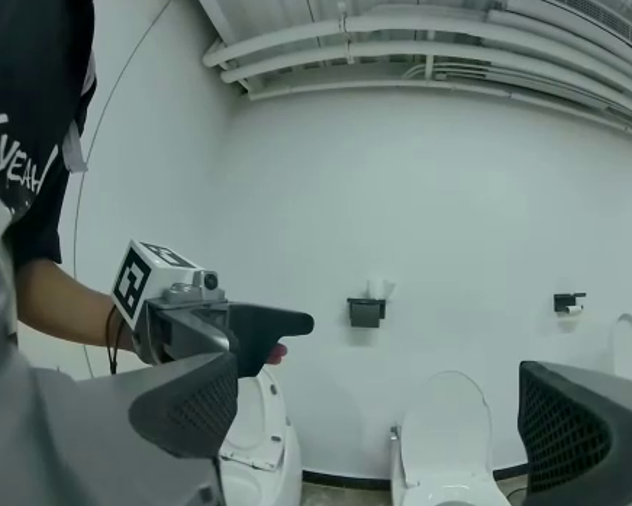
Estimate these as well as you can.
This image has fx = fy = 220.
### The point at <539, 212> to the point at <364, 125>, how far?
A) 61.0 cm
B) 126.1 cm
B) 126.1 cm

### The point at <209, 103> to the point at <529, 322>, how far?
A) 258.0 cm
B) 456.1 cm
A) 258.0 cm

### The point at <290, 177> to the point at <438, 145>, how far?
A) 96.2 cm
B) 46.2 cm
A) 96.2 cm

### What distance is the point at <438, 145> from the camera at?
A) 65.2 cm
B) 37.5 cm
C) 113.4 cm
C) 113.4 cm

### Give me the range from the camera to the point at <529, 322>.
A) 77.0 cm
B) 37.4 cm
A) 77.0 cm

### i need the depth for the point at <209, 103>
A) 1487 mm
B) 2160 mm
A) 1487 mm

